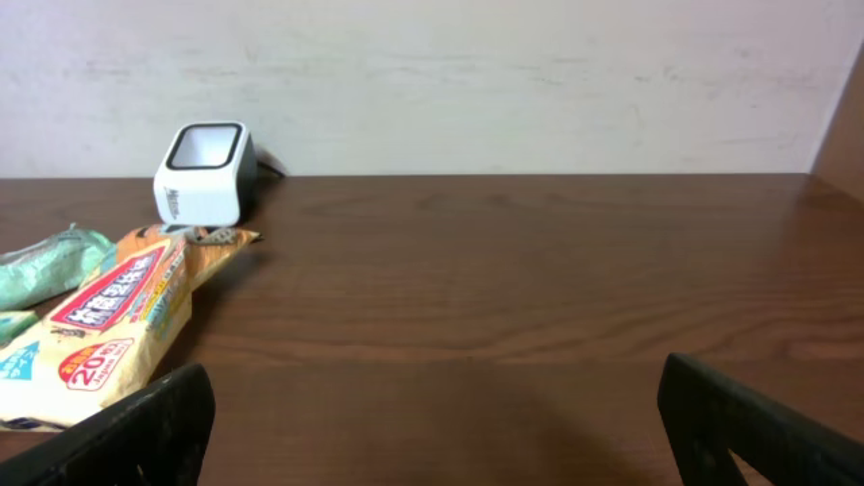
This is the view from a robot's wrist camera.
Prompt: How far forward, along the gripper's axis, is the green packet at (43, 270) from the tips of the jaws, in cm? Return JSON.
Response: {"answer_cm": 25.2}

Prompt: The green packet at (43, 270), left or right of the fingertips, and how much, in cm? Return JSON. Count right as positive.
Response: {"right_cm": -33.0}

